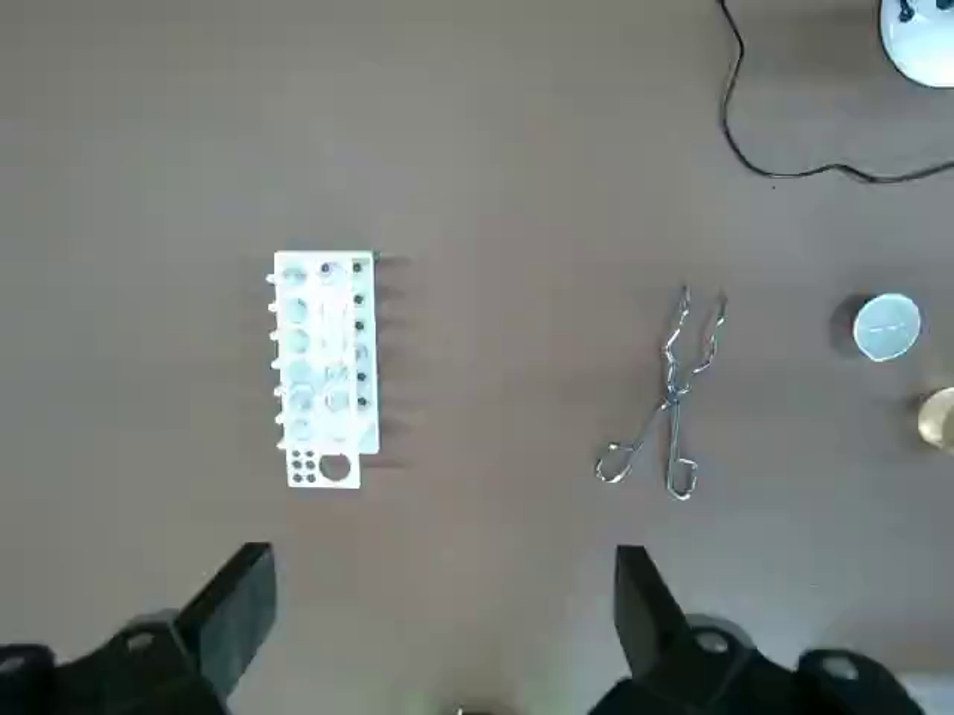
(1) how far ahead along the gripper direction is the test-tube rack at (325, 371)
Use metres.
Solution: 0.377 m
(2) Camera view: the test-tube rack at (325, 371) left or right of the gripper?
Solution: left
